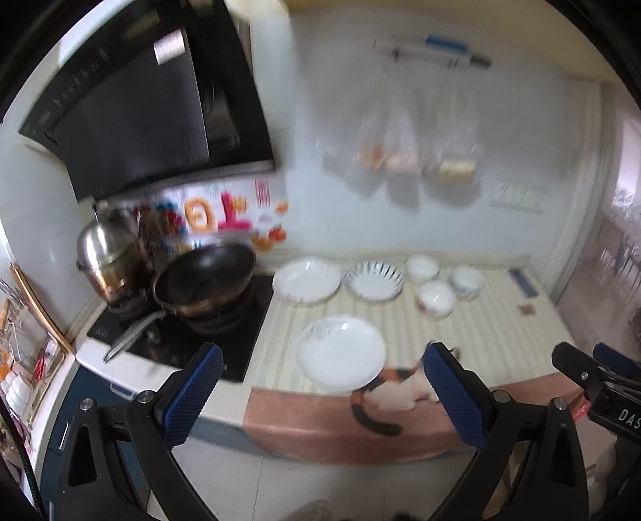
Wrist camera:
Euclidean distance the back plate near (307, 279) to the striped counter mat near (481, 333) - 22.4 inches
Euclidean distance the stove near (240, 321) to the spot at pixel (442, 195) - 27.4 inches
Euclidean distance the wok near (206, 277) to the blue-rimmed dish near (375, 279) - 20.9 inches
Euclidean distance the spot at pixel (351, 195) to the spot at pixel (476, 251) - 20.2 inches
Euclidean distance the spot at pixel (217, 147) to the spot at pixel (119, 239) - 15.8 inches
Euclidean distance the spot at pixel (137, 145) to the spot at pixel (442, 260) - 39.5 inches
